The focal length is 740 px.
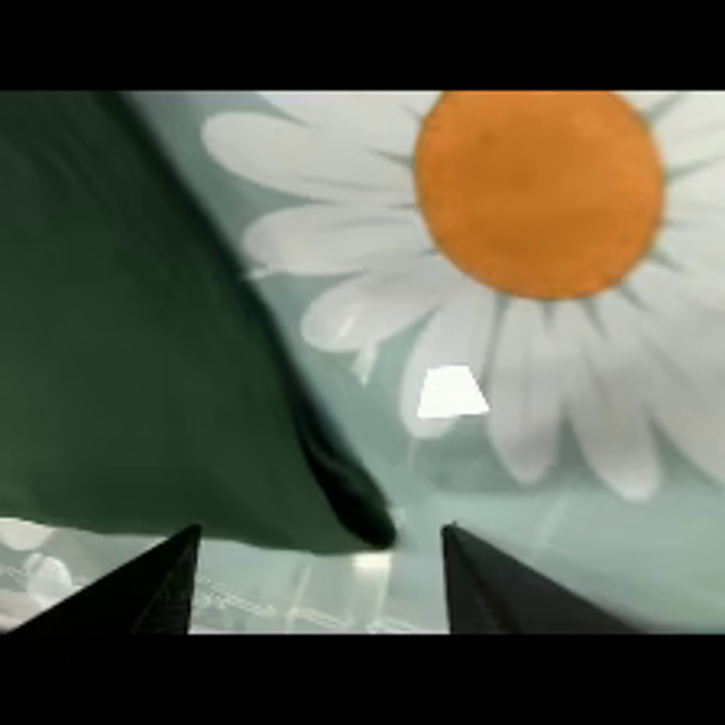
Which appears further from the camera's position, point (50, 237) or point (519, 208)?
point (50, 237)

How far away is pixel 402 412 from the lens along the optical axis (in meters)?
0.18

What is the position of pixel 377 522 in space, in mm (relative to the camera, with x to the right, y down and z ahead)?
(18, 35, 218)

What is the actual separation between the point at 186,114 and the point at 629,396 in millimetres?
106

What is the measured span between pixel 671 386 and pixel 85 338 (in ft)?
0.53

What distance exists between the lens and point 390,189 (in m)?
0.14

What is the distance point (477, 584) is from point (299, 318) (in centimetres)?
7.4

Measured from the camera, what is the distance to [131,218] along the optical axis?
0.18 metres

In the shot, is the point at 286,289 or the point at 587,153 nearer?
the point at 587,153

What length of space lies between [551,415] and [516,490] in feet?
0.09

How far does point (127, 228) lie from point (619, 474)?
129 millimetres

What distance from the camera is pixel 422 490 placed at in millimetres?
198

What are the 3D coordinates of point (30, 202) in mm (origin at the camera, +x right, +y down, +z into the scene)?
(-75, -53, 197)

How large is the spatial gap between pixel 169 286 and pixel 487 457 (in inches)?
3.58

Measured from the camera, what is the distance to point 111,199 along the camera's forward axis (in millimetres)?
180

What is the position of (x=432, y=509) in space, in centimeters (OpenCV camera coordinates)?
(3.2, 2.9, 20.1)

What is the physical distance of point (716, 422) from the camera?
141 millimetres

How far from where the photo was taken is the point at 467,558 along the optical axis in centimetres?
17.3

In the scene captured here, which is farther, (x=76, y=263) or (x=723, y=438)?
(x=76, y=263)

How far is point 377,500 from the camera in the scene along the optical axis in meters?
0.21

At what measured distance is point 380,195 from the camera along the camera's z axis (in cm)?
14.3
